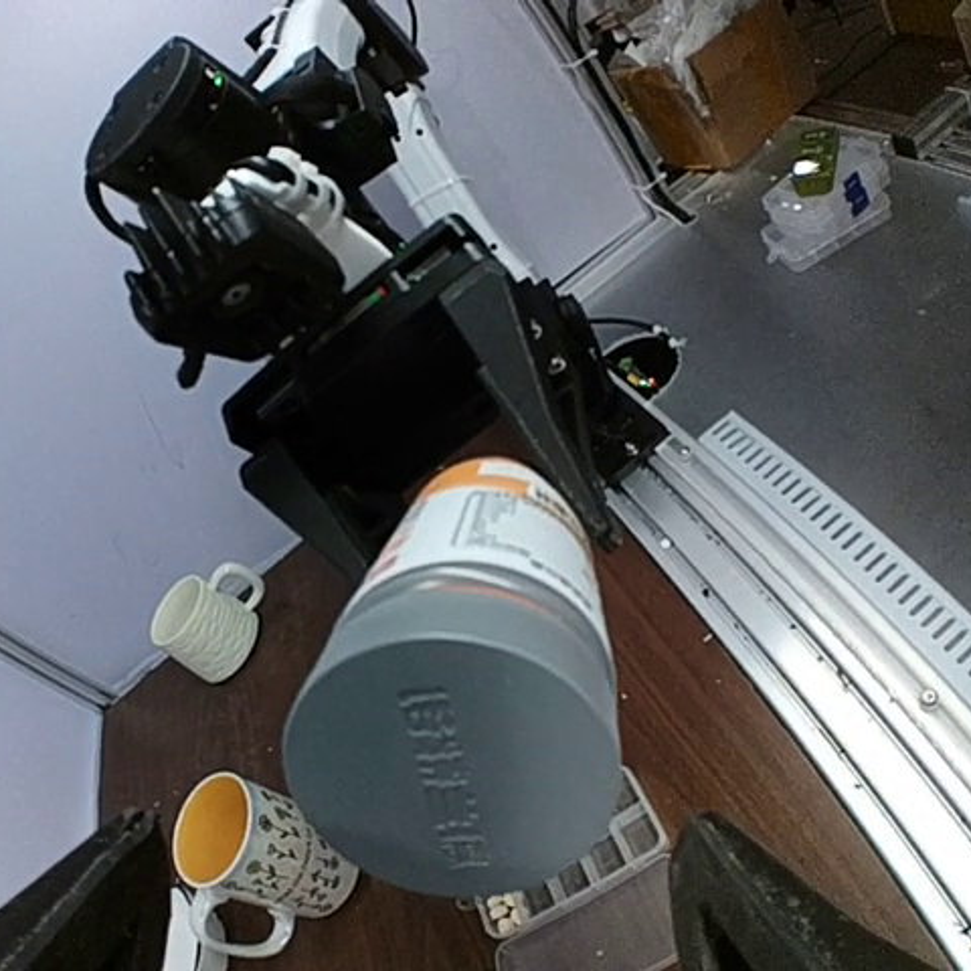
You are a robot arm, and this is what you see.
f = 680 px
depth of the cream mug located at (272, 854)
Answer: Around 41.0 cm.
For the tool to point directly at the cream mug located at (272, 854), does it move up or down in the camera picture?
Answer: Down, as the camera sees it.
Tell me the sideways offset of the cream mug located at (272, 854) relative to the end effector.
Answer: About 9.9 cm left.
